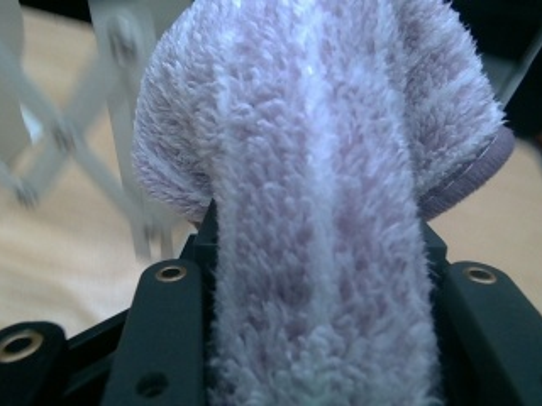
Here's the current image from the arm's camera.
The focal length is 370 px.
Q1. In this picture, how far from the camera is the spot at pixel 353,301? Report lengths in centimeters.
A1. 6.1 cm

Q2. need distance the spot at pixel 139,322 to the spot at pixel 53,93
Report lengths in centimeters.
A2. 39.0 cm

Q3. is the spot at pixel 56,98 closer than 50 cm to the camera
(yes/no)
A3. yes

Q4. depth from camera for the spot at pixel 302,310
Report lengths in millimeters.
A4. 61 mm

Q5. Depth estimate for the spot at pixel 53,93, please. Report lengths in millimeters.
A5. 371 mm

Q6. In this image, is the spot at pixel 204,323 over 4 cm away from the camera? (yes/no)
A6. yes

